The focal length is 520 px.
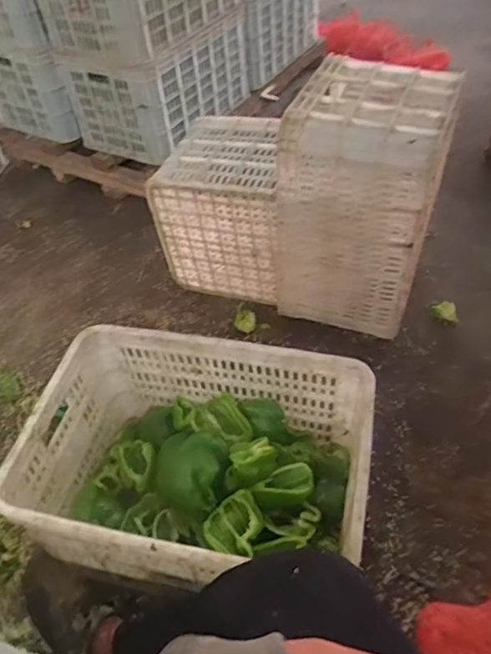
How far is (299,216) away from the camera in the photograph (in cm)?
109.8

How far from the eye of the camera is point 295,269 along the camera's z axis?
1.196 m

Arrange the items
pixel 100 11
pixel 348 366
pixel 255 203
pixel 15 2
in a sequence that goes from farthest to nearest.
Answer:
pixel 15 2 → pixel 100 11 → pixel 255 203 → pixel 348 366

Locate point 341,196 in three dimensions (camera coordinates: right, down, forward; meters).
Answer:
(0.191, -0.258, 1.037)

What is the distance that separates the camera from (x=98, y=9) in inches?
50.98

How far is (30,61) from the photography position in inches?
60.54

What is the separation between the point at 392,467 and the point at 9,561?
0.731 metres

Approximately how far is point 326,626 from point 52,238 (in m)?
1.378

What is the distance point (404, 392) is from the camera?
113.1 centimetres

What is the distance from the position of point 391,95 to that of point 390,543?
2.821ft

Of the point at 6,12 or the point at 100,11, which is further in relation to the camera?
the point at 6,12

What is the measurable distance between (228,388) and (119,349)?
21.3 centimetres

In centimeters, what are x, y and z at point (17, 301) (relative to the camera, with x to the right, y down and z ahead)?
(-61.0, -6.8, 140.6)

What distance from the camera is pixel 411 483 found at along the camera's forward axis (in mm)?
1006

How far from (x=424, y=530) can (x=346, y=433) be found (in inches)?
8.59

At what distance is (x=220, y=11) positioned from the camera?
154.9 centimetres

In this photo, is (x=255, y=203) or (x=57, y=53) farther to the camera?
(x=57, y=53)

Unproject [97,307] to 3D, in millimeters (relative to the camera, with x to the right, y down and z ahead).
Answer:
(-389, -51, 1376)

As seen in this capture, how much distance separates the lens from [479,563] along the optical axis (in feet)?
2.985

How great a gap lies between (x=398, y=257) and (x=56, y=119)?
3.867ft

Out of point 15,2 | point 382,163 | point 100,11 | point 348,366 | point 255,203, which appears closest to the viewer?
point 348,366

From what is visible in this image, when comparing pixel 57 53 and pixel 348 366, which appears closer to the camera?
pixel 348 366

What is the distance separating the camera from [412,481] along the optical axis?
1.009 m
